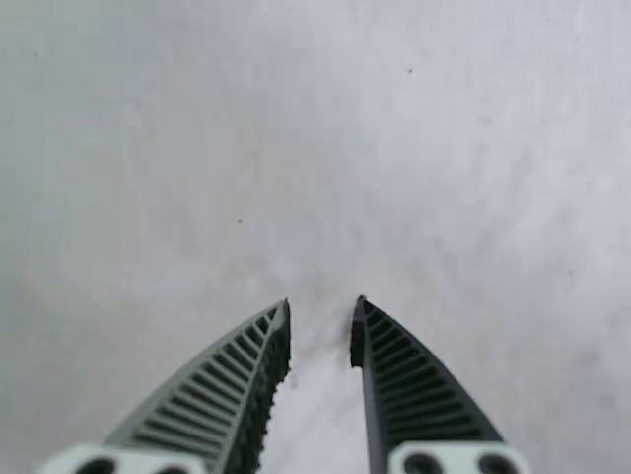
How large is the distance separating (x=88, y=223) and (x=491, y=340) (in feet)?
0.391

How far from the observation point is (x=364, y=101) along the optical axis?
0.118 m

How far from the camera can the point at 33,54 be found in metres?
0.115

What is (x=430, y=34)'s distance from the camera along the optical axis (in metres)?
0.115

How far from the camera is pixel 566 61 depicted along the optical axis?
116 millimetres

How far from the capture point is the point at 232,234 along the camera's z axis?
0.412 ft

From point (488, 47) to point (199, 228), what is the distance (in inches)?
3.54

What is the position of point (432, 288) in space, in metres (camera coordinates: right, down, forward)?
(0.036, 0.016, 0.127)

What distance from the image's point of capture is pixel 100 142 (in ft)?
0.394

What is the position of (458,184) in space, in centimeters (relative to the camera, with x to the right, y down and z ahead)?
(4.1, -1.3, 12.1)

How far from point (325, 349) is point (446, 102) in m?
0.076

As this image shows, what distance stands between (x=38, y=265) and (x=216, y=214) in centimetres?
5.3

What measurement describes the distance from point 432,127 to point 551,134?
0.103 feet

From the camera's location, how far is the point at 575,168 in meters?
0.119

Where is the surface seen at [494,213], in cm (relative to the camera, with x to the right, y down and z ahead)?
(5.1, -0.5, 12.2)

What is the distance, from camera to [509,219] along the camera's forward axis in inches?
4.82

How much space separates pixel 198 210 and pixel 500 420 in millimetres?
109

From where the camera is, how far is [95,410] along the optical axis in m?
0.138
